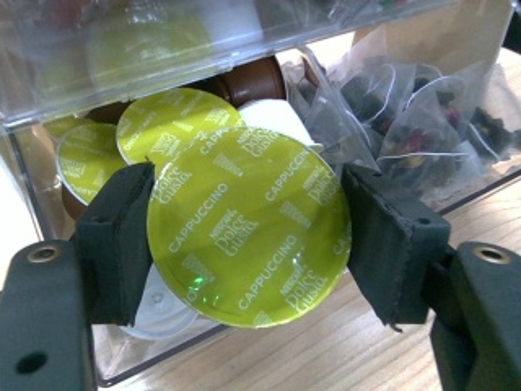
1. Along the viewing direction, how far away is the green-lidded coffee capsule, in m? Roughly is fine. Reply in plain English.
0.08 m.
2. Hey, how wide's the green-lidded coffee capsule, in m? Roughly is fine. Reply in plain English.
Something like 0.05 m.
